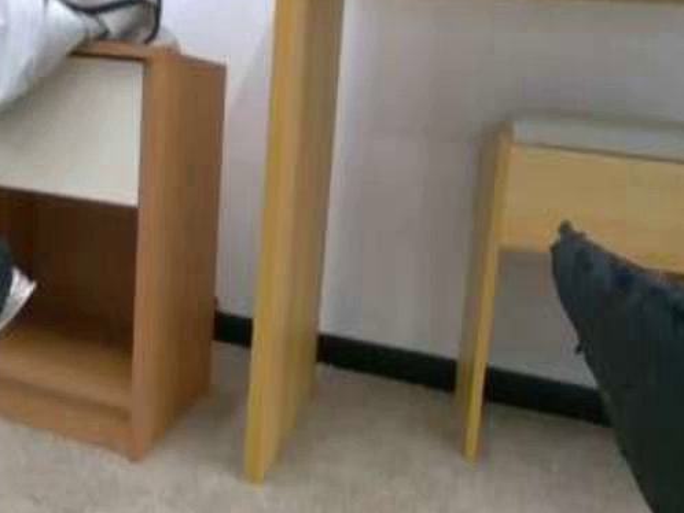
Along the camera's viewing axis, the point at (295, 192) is 0.940 metres out.
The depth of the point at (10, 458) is 0.845 metres.
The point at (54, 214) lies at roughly 1.205 metres from the camera.
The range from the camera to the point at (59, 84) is 0.850 metres.
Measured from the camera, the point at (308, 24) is 0.906 metres away.
